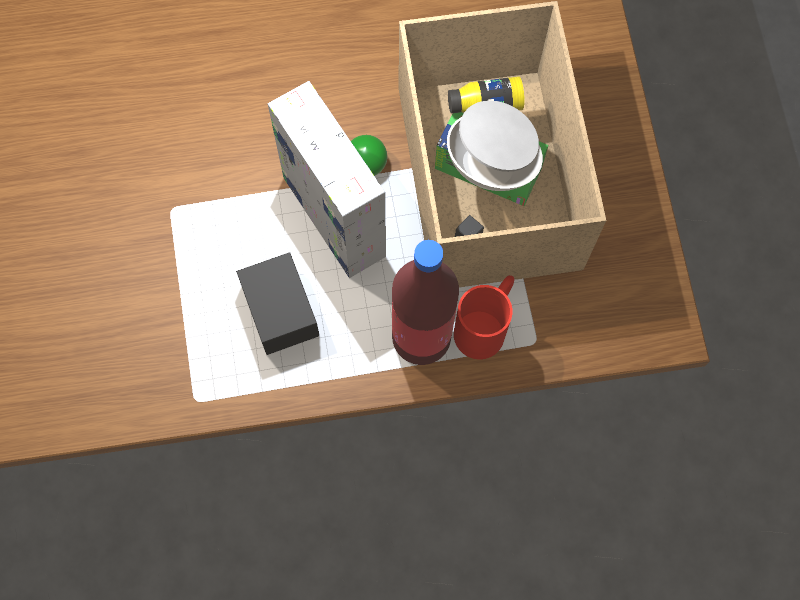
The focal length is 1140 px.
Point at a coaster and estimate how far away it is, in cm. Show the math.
Location: (498, 136)
Opposite edges: (469, 107), (527, 165)
Apparent size = √((527 - 469)² + (165 - 107)²) = 82 px
Real size ≈ 10.4 cm
Depth = focal length · real size / apparent size = 1140 · 10.4 / 82 = 144.6 cm
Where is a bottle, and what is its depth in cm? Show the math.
Location: (424, 306)
Opposite edges: (392, 302), (457, 302)
Apparent size = 457 - 392 = 65 px
Real size ≈ 7.3 cm
Depth = focal length · real size / apparent size = 1140 · 7.3 / 65 = 128.0 cm
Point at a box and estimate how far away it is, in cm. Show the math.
Location: (278, 303)
Opposite edges: (263, 261), (293, 344)
Apparent size = √((293 - 263)² + (344 - 261)²) = 88 px
Real size ≈ 11.2 cm
Depth = focal length · real size / apparent size = 1140 · 11.2 / 88 = 145.1 cm
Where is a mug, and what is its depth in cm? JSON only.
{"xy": [483, 318], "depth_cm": 147.5}
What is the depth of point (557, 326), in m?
1.48
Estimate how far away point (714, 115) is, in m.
2.31
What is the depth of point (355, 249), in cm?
141.3
